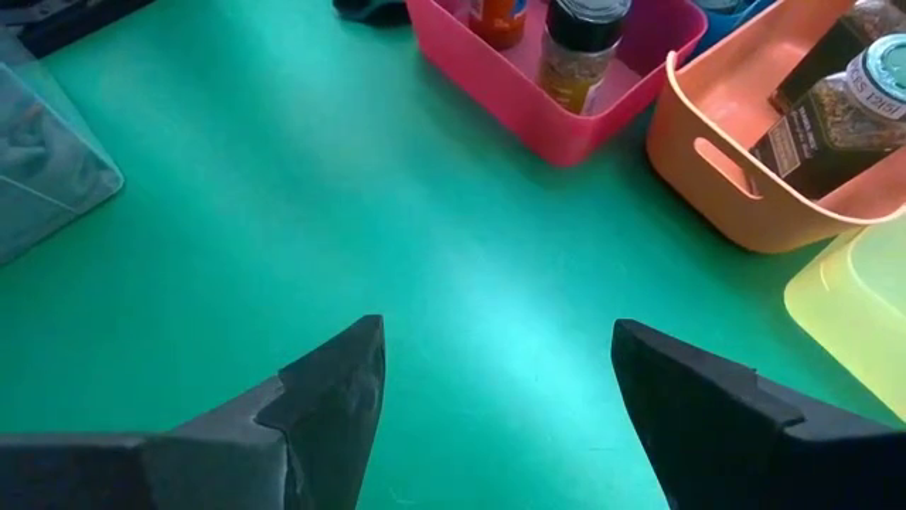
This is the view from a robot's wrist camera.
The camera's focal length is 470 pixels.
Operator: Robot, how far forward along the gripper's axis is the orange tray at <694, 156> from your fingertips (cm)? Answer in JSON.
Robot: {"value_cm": 18.7}
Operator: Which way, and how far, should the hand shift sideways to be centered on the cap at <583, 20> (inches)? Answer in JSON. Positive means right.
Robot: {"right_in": 2.1}
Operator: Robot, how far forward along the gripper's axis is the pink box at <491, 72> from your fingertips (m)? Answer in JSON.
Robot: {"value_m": 0.234}
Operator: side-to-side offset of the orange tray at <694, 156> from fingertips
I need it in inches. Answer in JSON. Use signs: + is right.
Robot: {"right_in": 5.2}
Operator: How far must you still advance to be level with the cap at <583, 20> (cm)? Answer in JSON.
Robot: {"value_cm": 17.3}
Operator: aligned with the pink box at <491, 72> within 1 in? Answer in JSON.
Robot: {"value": false}
